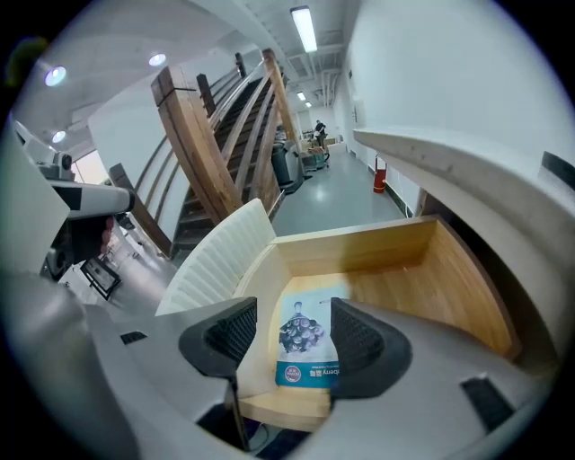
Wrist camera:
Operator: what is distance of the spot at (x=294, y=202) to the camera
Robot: 1.81 m
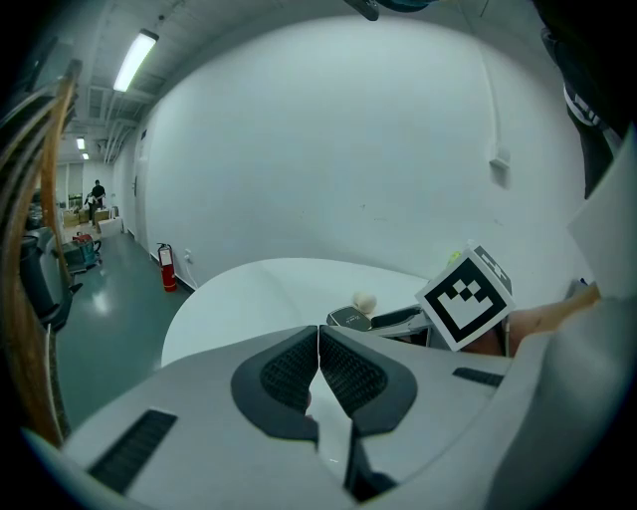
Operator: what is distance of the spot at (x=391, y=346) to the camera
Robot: 0.07 m
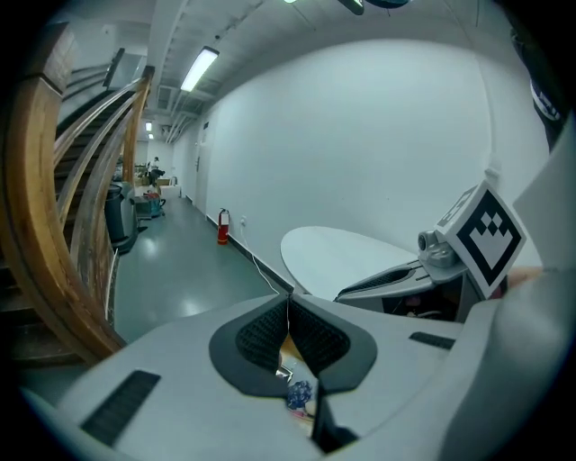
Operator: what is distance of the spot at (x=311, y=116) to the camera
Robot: 0.85 m
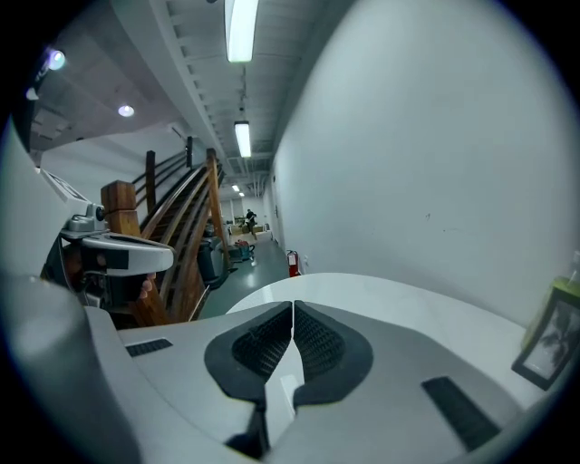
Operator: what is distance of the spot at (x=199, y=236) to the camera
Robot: 1.78 m
